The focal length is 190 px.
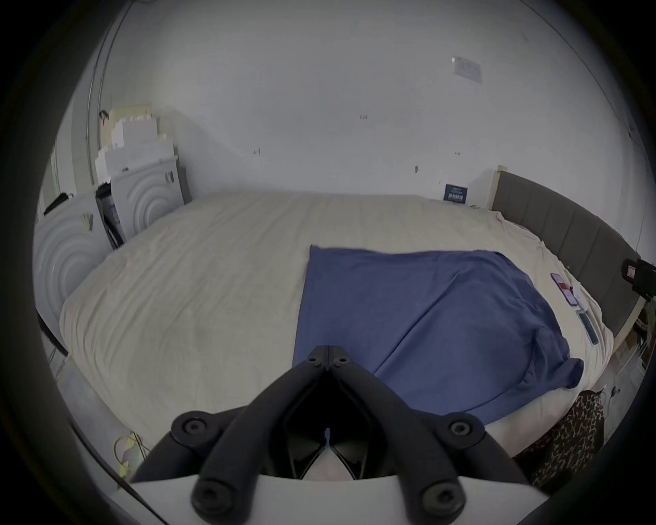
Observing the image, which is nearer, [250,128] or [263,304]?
[263,304]

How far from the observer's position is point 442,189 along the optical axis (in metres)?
1.05

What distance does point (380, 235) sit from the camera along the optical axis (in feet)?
1.91

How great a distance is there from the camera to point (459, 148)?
0.89 meters

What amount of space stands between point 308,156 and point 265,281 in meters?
0.92

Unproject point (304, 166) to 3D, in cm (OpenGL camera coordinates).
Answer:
(-14.4, 58.2, -106.6)

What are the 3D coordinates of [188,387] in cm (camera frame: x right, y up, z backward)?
(-20.6, -18.4, -19.6)

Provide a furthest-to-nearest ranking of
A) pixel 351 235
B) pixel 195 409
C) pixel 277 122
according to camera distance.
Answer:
1. pixel 277 122
2. pixel 351 235
3. pixel 195 409

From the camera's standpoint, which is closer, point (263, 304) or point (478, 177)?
point (263, 304)

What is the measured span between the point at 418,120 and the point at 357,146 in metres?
0.41

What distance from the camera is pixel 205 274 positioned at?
41.0 cm

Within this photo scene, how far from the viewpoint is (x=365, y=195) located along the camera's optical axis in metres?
1.02

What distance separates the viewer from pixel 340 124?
91.4cm

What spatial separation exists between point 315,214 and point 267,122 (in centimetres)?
74.6

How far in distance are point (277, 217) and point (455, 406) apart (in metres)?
0.74

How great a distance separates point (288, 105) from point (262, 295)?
109.6cm

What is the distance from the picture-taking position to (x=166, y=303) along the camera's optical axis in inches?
12.75

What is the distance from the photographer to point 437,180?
1.03m

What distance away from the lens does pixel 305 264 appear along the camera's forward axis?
45.1cm

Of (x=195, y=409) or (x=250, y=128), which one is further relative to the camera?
(x=250, y=128)

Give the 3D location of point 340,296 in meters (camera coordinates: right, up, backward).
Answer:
(0.023, -0.064, -0.365)

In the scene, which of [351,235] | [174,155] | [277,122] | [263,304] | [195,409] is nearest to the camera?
[195,409]

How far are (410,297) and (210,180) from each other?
142.1 centimetres
